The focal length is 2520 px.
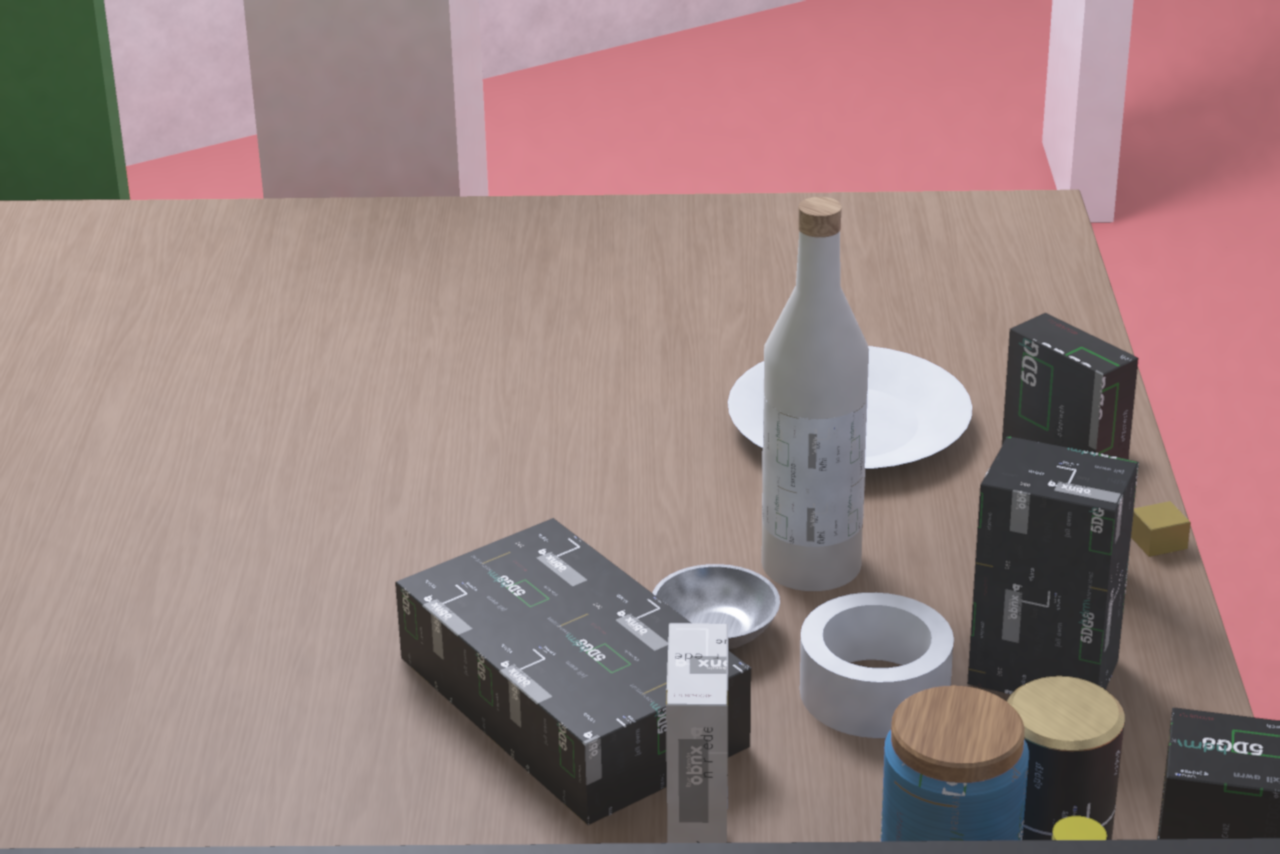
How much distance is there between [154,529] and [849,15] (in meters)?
2.982

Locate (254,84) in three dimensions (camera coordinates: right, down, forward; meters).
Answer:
(-0.407, -0.361, 2.657)

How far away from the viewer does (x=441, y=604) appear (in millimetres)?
1759

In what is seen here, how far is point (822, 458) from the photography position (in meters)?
1.826

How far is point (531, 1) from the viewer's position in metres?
4.472

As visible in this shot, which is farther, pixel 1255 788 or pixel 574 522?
pixel 574 522

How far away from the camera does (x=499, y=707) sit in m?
1.710

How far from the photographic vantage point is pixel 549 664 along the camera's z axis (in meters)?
1.697

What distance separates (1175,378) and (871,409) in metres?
1.542

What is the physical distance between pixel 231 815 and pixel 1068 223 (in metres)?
1.098

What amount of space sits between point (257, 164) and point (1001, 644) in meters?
2.665

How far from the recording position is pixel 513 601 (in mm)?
1761

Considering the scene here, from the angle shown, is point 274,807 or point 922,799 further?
point 274,807

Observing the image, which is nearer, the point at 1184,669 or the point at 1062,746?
the point at 1062,746

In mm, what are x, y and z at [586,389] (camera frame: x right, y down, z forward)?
(-46, -32, 2149)

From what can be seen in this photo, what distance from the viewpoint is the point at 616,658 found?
5.583 feet

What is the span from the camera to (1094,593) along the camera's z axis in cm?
170.4
